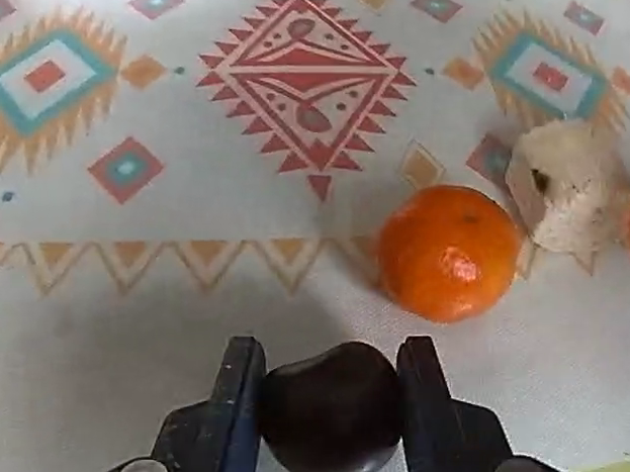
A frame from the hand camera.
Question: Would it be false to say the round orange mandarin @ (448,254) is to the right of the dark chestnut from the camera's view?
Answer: No.

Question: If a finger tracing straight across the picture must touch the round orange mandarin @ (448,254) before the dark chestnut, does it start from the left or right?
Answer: Right.

